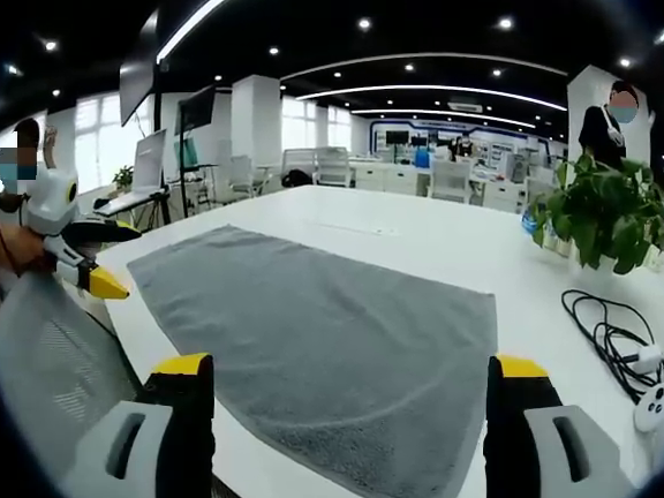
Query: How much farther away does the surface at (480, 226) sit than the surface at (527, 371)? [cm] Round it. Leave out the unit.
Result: 65
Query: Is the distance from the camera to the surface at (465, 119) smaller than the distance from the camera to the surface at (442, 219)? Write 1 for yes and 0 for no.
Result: 0
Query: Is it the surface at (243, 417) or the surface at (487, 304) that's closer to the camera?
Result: surface at (243, 417)
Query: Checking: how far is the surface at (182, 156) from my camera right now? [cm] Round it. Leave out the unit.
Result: 169
